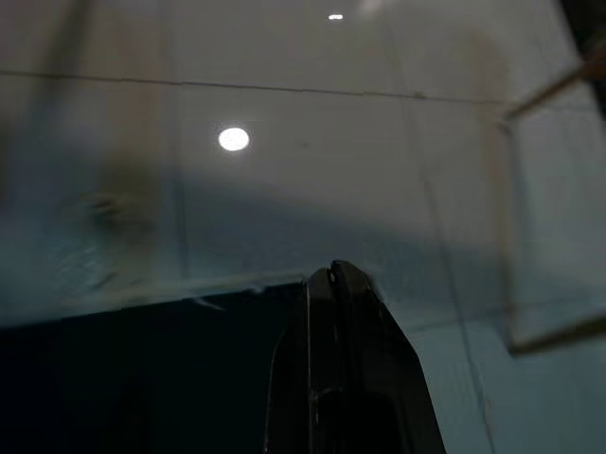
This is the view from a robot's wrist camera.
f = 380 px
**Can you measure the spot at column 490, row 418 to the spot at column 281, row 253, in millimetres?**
~621 mm

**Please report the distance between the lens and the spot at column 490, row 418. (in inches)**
~35.5 in

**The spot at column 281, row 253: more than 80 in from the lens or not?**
nope

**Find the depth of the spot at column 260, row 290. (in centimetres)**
~79.0 cm

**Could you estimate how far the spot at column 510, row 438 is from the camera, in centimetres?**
~91.3 cm

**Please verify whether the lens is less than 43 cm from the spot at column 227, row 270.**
nope

